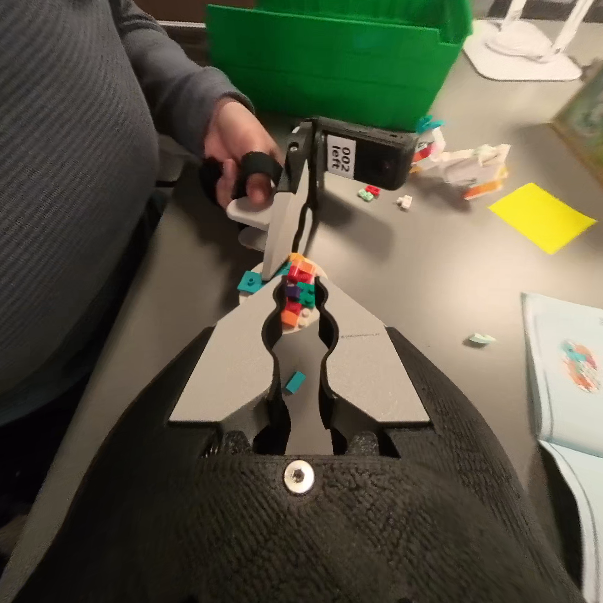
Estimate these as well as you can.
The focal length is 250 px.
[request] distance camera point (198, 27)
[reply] Maybe 1.773m.
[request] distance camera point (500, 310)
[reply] Maybe 0.230m.
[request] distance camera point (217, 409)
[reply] Maybe 0.067m.
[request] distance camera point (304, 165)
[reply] Maybe 0.196m.
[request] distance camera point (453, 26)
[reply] Maybe 0.306m.
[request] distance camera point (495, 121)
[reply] Maybe 0.360m.
